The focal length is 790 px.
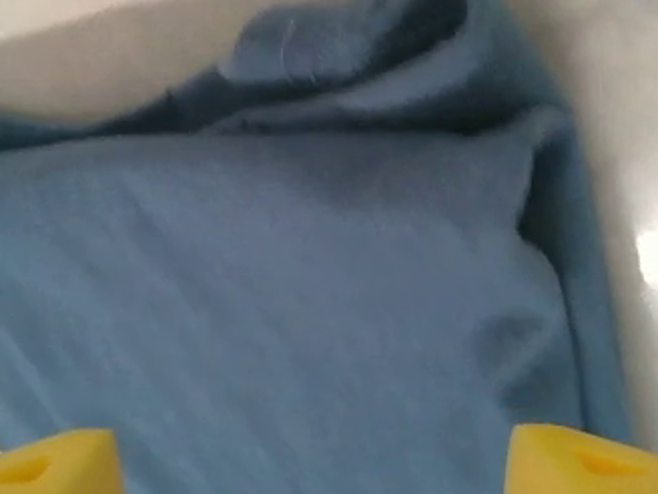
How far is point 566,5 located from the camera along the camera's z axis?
0.436ft

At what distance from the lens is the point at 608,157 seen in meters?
0.15

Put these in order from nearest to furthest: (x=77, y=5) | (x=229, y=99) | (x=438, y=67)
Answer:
(x=438, y=67), (x=229, y=99), (x=77, y=5)

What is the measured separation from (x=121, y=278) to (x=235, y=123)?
5.5 cm

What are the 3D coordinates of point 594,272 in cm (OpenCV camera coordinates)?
(4.9, 0.4, 14.8)

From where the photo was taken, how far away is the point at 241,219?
159 millimetres

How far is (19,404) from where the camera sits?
9.85 inches

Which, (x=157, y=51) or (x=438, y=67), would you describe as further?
(x=157, y=51)

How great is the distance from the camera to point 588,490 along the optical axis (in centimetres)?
7.6

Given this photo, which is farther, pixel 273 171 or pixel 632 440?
pixel 632 440

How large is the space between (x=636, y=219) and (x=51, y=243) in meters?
0.14

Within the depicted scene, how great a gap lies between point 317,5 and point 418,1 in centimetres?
3.0

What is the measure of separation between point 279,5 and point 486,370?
84 millimetres

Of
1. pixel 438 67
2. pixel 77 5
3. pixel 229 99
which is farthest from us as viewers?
pixel 77 5

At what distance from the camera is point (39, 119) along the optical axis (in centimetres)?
21.9

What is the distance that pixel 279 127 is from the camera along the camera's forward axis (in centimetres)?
15.4

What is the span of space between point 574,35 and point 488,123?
21 millimetres

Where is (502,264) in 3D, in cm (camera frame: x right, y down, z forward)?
(2.9, 0.3, 13.6)

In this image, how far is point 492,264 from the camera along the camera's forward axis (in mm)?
136

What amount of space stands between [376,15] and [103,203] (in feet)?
0.26

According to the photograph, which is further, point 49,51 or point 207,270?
point 49,51

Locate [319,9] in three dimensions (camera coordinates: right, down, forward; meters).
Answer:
(-0.002, -0.045, 0.145)

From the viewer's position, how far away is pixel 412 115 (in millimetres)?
138
